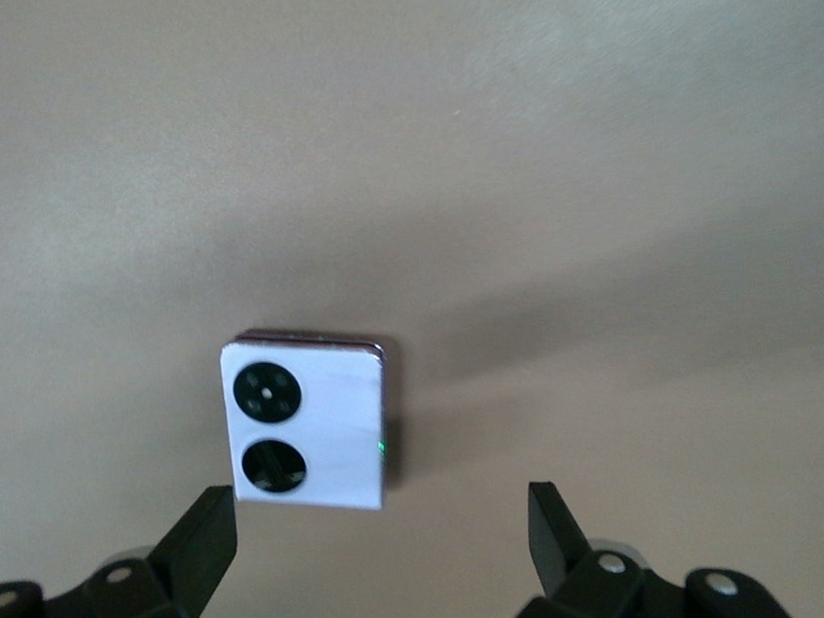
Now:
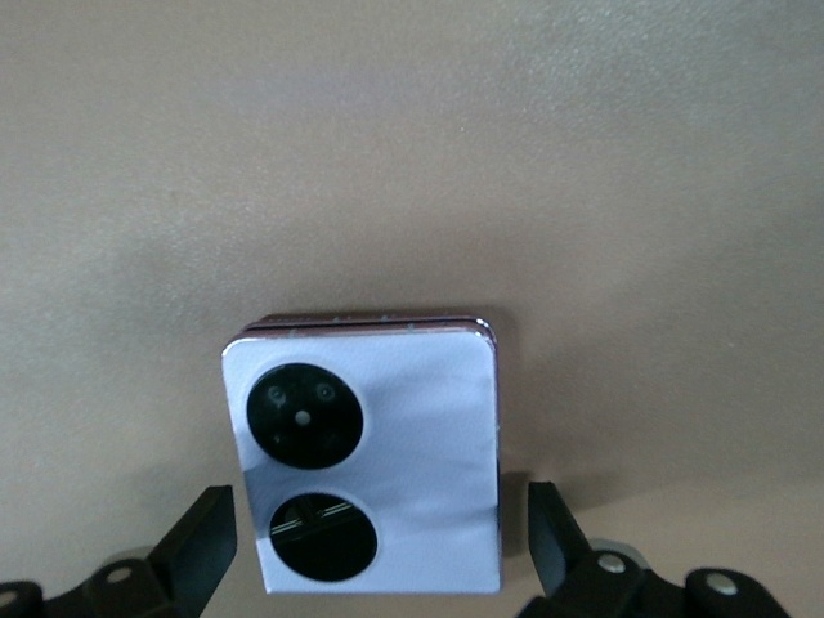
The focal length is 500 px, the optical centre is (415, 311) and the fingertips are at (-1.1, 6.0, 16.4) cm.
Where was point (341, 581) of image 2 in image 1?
[284, 494]
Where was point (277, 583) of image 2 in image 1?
[244, 494]
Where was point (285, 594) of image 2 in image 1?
[249, 501]
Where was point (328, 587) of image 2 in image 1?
[276, 498]
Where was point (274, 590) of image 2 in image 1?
[243, 498]
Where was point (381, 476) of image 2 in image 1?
[311, 432]
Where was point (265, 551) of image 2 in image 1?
[238, 472]
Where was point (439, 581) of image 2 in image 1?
[344, 498]
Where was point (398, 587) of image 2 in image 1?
[318, 501]
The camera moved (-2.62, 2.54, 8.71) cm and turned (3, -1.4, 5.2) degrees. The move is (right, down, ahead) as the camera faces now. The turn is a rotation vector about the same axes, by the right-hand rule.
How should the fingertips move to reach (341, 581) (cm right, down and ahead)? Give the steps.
In image 1: (284, 494)
Lens distortion: small
With the camera's turn undone = (284, 494) rotated by (-3, 1.4, -5.2) degrees = (313, 534)
Parallax in y = 534 − 581 = -47 px
Pixels from centre = 534 − 311 = 223 px
Depth = (focal length × move down − pixels from centre × move ahead) ÷ parallax = (500 × 2.54 − 223 × 8.71) ÷ (-47) = (1270 − 1942.33) ÷ (-47) = -672.33 ÷ (-47) = 14.3 cm
Right of the camera = (x − centre x) × depth ÷ focal length = (341 − 415) × 14.3 ÷ 500 = -2.1 cm
Down from the camera = (y − centre y) × depth ÷ focal length = (581 − 311) × 14.3 ÷ 500 = 7.7 cm
From the fingertips = (right, down, depth) − fingertips = (-2.1, 7.7, 14.3) − (-1.1, 6.0, 16.4) = (-1.0, 1.7, -2.1) cm
Would closing now pinch that exact spot? maybe
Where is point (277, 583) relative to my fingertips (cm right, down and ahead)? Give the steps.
In image 1: (244, 494)
Lens distortion: small
With the camera's turn undone = (244, 494) rotated by (-3, 1.4, -5.2) degrees = (273, 537)
Parallax in y = 537 − 583 = -46 px
Pixels from centre = 537 − 311 = 226 px
Depth = (focal length × move down − pixels from centre × move ahead) ÷ parallax = (500 × 2.54 − 226 × 8.71) ÷ (-46) = (1270 − 1968.46) ÷ (-46) = -698.46 ÷ (-46) = 15.2 cm
Right of the camera = (x − centre x) × depth ÷ focal length = (277 − 415) × 15.2 ÷ 500 = -4.2 cm
Down from the camera = (y − centre y) × depth ÷ focal length = (583 − 311) × 15.2 ÷ 500 = 8.3 cm
From the fingertips = (right, down, depth) − fingertips = (-4.2, 8.3, 15.2) − (-1.1, 6.0, 16.4) = (-3.1, 2.3, -1.2) cm
Would closing now pinch that exact spot? no
